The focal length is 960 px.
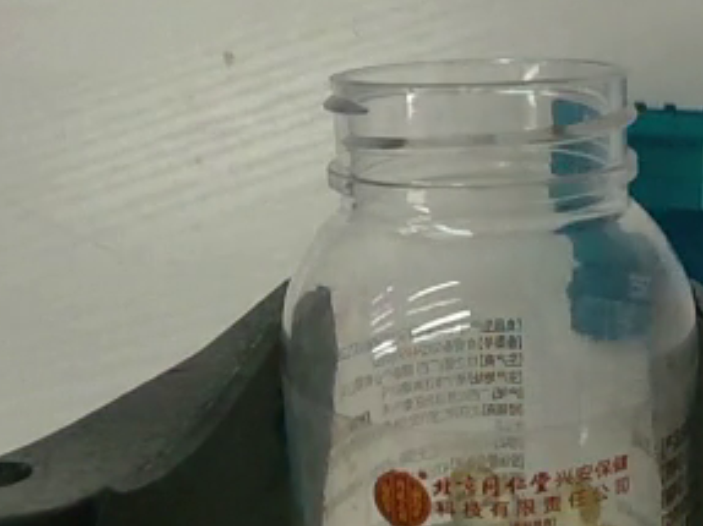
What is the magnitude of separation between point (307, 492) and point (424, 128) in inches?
1.69

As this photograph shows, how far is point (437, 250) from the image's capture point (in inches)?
4.01

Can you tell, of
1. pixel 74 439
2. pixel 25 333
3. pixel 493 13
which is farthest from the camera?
pixel 25 333

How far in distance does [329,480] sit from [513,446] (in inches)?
0.83

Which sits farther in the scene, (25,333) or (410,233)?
(25,333)

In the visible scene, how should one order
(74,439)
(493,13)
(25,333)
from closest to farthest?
1. (74,439)
2. (493,13)
3. (25,333)

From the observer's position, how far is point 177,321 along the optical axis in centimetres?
27.6

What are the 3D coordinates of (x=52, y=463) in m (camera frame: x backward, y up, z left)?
(-0.085, -0.016, 0.024)

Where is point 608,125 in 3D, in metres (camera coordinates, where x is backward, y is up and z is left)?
(-0.103, 0.015, -0.029)

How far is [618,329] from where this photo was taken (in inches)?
3.95

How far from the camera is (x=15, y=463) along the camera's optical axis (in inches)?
3.42

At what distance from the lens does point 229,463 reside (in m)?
0.096

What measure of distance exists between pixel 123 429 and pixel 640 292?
2.14 inches

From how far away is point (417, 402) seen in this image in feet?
0.324

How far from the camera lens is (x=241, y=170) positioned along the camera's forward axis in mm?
275

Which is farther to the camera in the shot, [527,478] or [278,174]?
[278,174]

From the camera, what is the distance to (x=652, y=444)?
0.336ft

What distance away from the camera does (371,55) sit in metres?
0.270

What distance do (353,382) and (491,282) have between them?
0.059 feet

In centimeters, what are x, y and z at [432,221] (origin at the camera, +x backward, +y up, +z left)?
(-10.3, 0.4, -0.9)

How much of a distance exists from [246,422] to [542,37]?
188 millimetres
